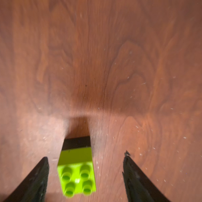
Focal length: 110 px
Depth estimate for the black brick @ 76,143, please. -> 12.5 cm
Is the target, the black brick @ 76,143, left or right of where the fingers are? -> left
